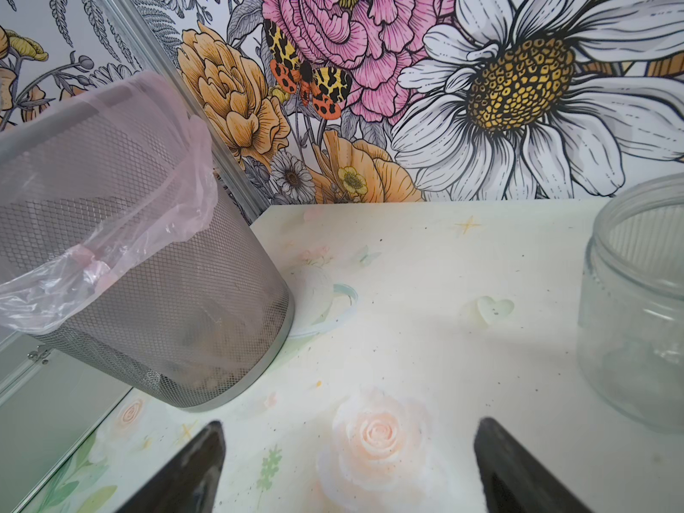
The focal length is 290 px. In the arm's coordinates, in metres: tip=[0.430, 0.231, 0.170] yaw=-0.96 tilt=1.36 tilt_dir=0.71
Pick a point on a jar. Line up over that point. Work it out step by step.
Jar: at (672, 339)
Spot straight below the gripper: below the picture
Error right in the picture: about 0.126 m
Error up in the picture: about 0.037 m
Picture right, in the arm's axes = (cos(yaw), sin(yaw)) = (cos(-0.96), sin(-0.96)) = (0.574, -0.819)
Picture up, in the arm's axes = (-sin(yaw), cos(yaw)) = (0.819, 0.574)
Move = error right * picture right + error up * picture up = 0.126 * (0.574, -0.819) + 0.037 * (0.819, 0.574) = (0.103, -0.082) m
New position = tip + move = (0.430, 0.231) + (0.103, -0.082) = (0.533, 0.149) m
Length of the move = sqrt(0.103^2 + (-0.082)^2) = 0.132 m
Lined up before the move (within 0.02 m)? 0.132 >= 0.02, so no
